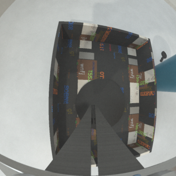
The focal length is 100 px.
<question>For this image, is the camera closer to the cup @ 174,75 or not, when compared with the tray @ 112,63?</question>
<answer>Yes.</answer>
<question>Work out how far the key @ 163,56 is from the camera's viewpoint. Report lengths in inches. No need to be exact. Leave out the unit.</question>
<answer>8</answer>
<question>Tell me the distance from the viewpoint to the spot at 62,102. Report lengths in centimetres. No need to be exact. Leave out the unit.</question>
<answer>16</answer>
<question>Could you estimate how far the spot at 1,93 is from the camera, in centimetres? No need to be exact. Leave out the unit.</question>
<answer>15</answer>
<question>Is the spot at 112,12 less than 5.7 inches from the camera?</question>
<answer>No.</answer>
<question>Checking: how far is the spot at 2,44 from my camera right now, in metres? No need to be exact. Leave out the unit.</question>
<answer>0.15</answer>
